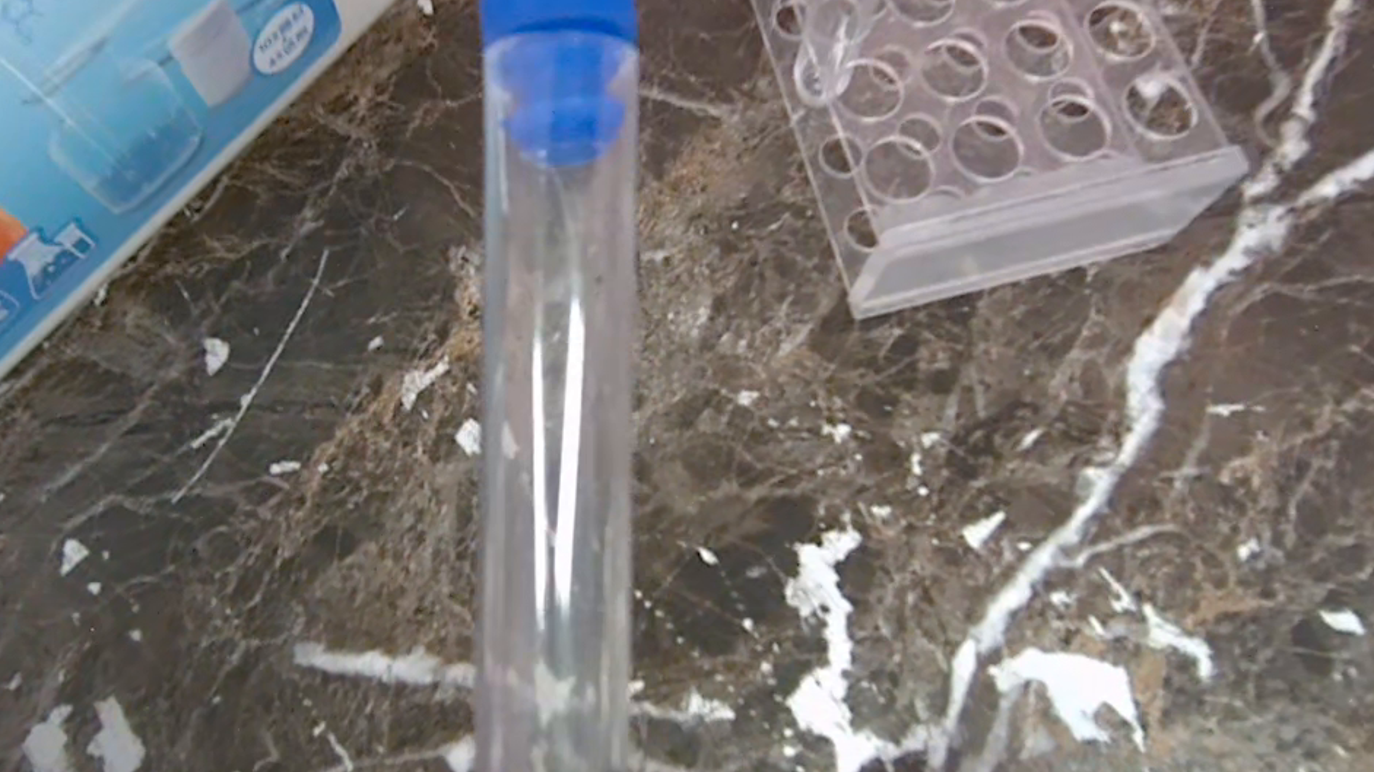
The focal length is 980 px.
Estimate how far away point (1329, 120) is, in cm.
23.8
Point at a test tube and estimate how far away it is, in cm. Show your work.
Location: (557, 2)
Endpoints: (483, 531), (629, 532)
Size in the image = √((629 - 483)² + (532 - 531)²) = 146 px
Actual size ≈ 1.3 cm
Depth = focal length × actual size / size in the image = 980 × 1.3 / 146 = 8.7 cm
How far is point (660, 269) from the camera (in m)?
0.238
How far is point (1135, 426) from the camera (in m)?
0.217
